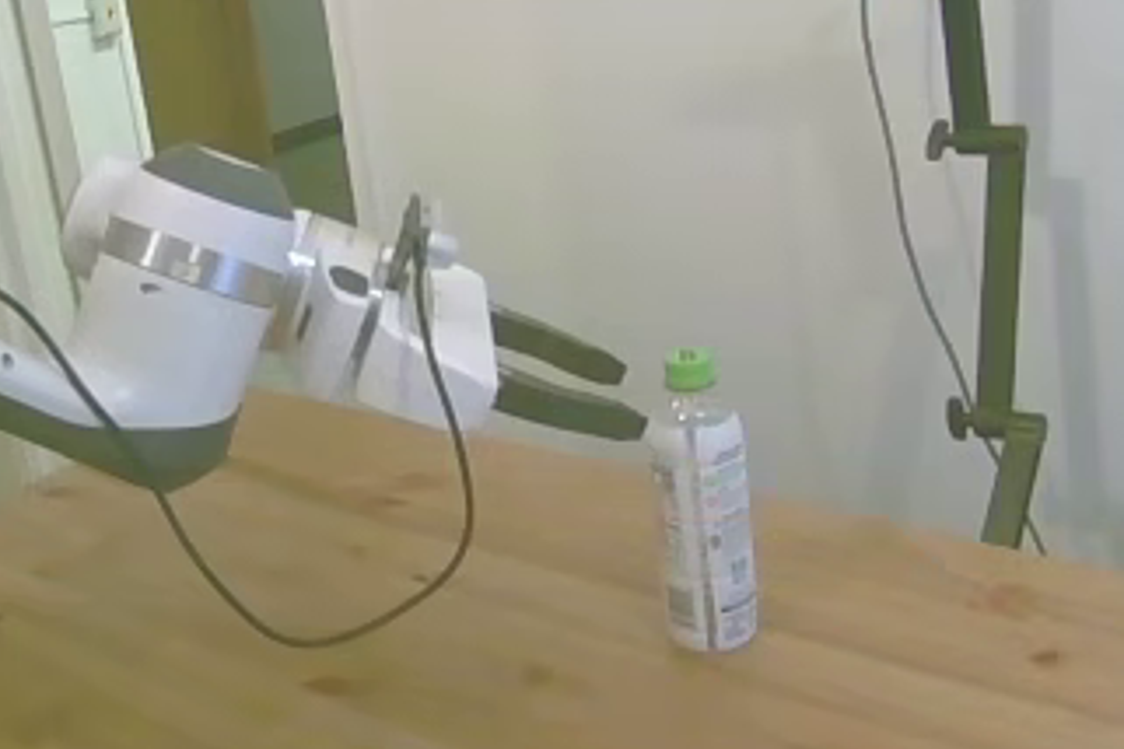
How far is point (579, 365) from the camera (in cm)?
88.9
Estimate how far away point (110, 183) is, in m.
0.780
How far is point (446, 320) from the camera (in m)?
0.819
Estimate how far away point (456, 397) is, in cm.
74.9
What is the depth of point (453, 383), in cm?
74.7
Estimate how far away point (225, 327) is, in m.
0.706
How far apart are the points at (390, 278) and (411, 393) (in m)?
0.094
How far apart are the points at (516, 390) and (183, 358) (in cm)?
20.1
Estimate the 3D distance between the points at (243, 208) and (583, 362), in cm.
28.3
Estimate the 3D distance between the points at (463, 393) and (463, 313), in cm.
10.0
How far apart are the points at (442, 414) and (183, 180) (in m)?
0.189
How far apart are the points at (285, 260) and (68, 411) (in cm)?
13.7
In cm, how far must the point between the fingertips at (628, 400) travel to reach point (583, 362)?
4.5
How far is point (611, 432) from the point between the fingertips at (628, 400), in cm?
4.7
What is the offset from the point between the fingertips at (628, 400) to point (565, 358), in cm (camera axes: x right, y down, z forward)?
-3.6, -2.3, 3.1
